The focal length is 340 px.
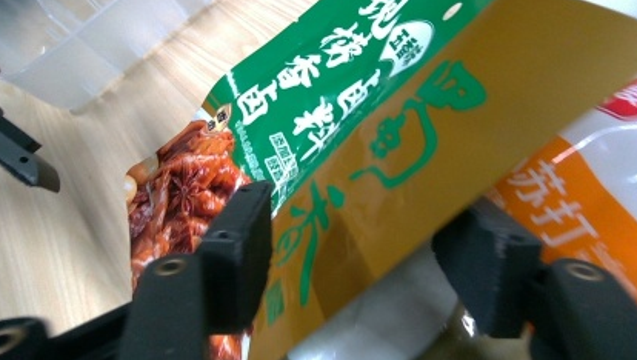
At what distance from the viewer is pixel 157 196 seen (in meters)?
0.204

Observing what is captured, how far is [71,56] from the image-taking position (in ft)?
0.818

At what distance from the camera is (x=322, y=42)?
168 millimetres

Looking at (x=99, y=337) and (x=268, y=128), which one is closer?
(x=99, y=337)

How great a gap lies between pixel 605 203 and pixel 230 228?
10.2 centimetres

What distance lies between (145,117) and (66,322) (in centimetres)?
14.8

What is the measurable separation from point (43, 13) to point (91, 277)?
285mm

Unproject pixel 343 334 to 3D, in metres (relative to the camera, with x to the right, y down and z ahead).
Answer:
(0.009, 0.053, 0.115)

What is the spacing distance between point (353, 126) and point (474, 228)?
0.070 m

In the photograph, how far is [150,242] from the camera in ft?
0.659

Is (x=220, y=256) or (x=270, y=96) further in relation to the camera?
(x=270, y=96)

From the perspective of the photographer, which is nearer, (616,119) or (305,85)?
(616,119)

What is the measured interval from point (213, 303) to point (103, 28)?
0.267 meters

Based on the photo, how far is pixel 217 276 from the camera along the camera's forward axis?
0.071m

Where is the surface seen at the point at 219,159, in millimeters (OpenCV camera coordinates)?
(-53, -11, 181)

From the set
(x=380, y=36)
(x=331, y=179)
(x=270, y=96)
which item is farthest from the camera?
(x=270, y=96)

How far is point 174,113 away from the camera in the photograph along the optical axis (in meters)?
0.253

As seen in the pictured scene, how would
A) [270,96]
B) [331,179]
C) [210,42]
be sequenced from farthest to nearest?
[210,42]
[270,96]
[331,179]

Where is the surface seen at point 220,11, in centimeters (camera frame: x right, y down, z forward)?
(-8.6, -15.0, 29.6)

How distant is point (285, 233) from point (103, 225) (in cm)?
15.6

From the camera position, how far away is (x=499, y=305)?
69 millimetres

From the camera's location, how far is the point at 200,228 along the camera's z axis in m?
0.172

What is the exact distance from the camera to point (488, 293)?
71 mm
